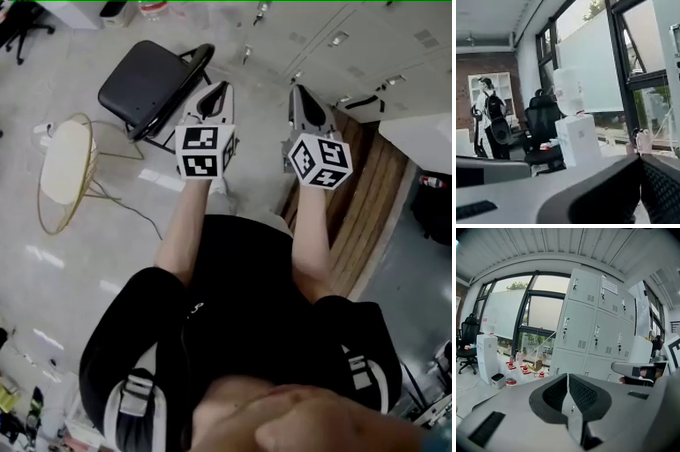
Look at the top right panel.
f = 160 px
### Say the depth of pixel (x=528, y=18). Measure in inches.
Pixel (x=528, y=18) sits about 135.0 inches away.

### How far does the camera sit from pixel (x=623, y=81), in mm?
1628 millimetres or so.

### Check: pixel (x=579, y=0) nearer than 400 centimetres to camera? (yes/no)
Yes.

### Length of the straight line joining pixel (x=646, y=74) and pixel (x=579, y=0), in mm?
Around 1813 millimetres, point to point.

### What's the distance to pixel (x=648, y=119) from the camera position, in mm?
Close to 1629 millimetres.

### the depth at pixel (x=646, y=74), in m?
Pixel (x=646, y=74) sits about 1.382 metres away.

